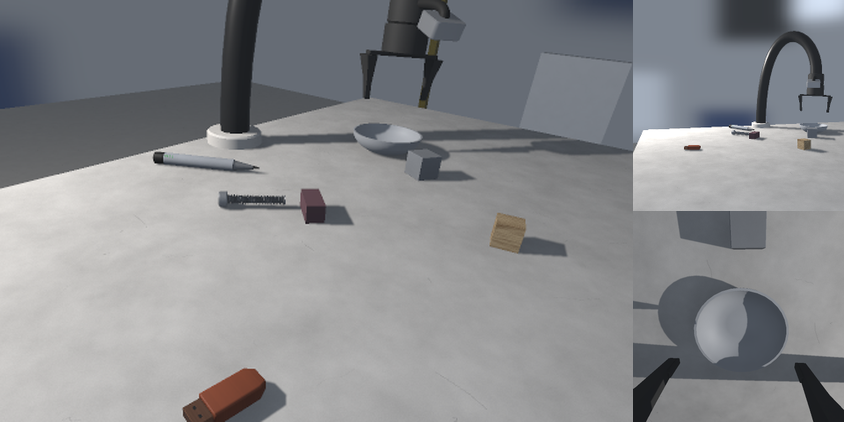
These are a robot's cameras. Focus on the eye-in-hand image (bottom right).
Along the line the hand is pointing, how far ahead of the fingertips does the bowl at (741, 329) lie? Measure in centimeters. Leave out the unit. 8.4
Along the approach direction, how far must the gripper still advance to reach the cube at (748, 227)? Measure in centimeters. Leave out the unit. 5.7
